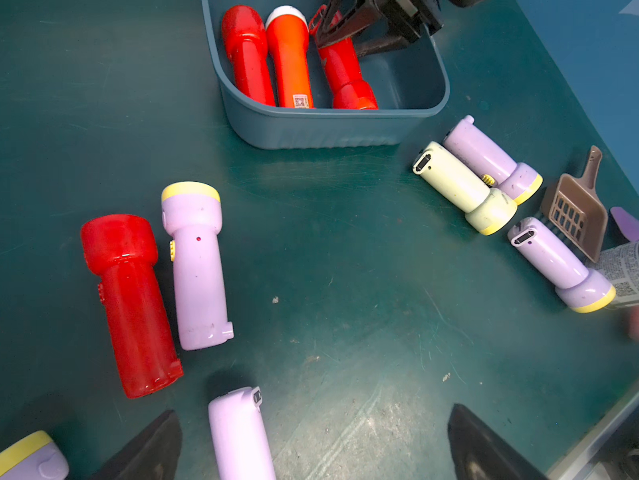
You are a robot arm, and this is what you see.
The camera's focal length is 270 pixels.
what is distance of pixel x=411, y=433 to the camera
(in m)
Answer:
0.239 m
Need depth of the loose red flashlight at x=129, y=303 from the camera. (in m)
Answer:
0.176 m
Along the viewing direction, how far away is the brown scoop at x=577, y=212 in m?
Answer:
0.373 m
